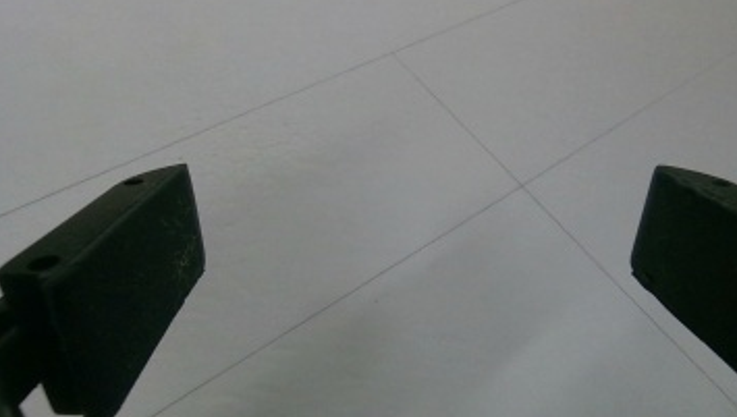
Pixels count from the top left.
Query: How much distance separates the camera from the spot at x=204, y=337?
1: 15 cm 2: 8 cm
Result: 1
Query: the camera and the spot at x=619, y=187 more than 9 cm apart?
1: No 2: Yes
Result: 2
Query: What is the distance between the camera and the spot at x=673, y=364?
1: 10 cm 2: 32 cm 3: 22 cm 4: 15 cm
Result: 4
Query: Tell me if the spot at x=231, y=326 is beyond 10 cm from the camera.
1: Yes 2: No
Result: 1
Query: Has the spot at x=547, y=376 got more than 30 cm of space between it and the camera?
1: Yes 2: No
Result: 2
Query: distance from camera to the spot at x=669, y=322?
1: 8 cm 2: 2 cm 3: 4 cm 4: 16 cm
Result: 4
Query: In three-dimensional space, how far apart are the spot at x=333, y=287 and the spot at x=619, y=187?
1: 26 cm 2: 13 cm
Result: 2
